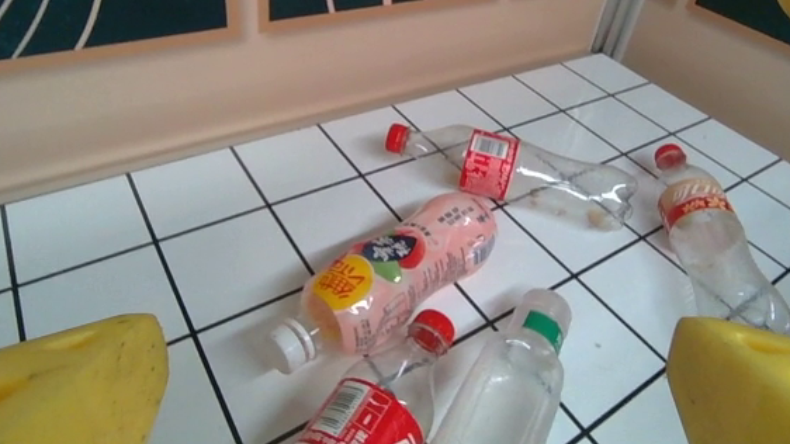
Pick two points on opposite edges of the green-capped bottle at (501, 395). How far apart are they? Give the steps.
Physical span ≈ 5.8 cm
Opposite edges: (467, 375), (551, 425)
Apparent span = √((551 - 467)² + (425 - 375)²) = 98 px
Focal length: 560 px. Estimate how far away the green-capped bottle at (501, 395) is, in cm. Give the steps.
Depth = focal length · physical span / apparent span = 560 · 5.8 / 98 = 33.1 cm
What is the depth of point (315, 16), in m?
0.596
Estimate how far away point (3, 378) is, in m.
0.071
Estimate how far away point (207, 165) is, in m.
0.548
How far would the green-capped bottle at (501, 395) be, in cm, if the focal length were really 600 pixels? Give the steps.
Depth = focal length · physical span / apparent span = 600 · 5.8 / 98 = 35.5 cm
